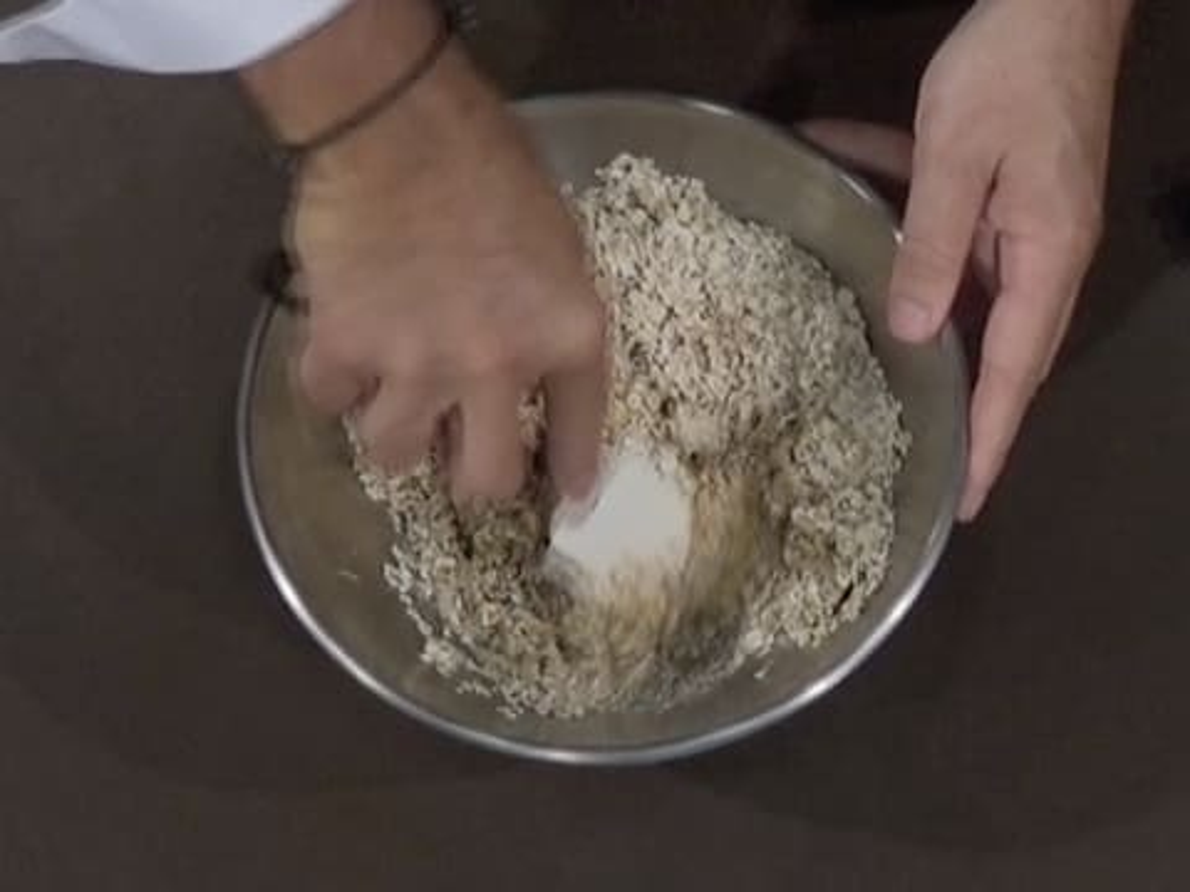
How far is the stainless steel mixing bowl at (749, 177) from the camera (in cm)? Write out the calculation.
Edges: (237, 427), (965, 427)
Actual size ≈ 31.5 cm
Size in the image = 965 − 237 = 728 px
Focal length ≈ 2110 px
Depth = focal length × actual size / size in the image = 2110 × 31.5 / 728 = 91.3 cm
